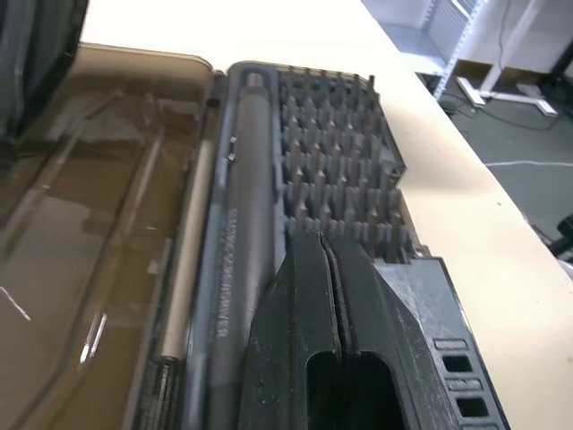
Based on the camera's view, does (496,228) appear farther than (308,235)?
Yes

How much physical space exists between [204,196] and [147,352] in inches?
2.08

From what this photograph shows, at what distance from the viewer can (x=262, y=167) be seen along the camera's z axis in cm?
12.2

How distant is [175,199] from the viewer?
0.132 metres

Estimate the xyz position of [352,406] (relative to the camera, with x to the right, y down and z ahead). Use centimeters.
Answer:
(1.2, 3.3, 6.1)

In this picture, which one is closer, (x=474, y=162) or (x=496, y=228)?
(x=496, y=228)

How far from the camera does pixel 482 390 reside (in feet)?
0.290

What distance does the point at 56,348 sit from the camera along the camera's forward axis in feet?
0.308

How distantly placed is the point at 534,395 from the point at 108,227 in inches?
5.80

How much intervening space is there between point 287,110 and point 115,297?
0.101 metres

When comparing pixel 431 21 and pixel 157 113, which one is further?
pixel 431 21

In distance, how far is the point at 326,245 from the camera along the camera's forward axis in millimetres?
82

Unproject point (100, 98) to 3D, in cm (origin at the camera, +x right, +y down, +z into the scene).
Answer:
(-8.7, -5.5, 16.6)

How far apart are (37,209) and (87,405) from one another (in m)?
0.073

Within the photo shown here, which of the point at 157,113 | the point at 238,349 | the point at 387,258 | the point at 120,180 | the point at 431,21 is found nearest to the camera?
the point at 238,349

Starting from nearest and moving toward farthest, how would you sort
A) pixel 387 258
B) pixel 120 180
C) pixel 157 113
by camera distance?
pixel 387 258 < pixel 120 180 < pixel 157 113

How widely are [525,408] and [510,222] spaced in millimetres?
89

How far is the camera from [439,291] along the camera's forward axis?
0.104 meters

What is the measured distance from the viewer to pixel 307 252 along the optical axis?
0.079 metres

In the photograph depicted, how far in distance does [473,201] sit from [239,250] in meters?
0.128

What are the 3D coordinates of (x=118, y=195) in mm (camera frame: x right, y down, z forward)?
(-62, -8, 132)

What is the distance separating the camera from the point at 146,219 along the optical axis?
0.411 ft

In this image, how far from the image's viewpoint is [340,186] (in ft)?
0.413
